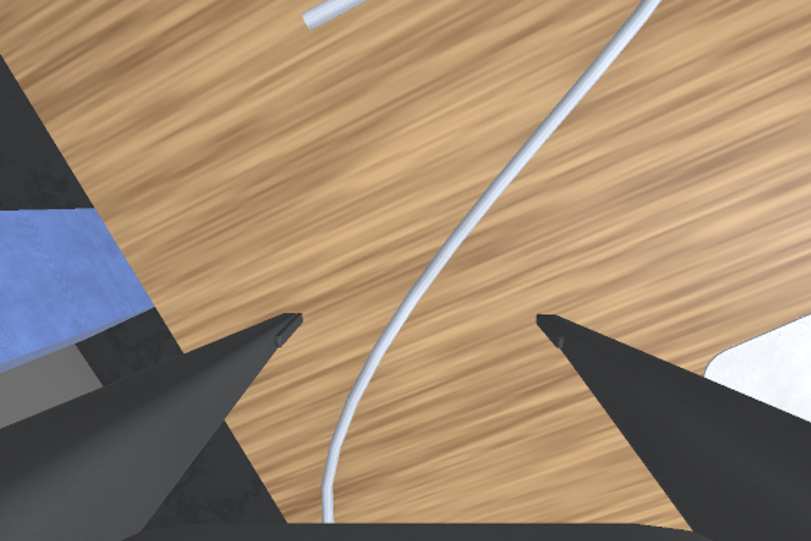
> Alignment to the spot at 322,162, two components please: lateral and vertical. [centimeters]
4.3 cm to the left, 6.0 cm up
> Quick check: fingertips to the spot at 322,162, along the approach axis, how far, in centimeters?
3.3 cm
> How big is the sideways gap from the hand to the spot at 482,469, and which way, in centimeters?
3.2 cm to the right
> Am I supposed to move up or down in my camera frame to point at the spot at 482,469?
down
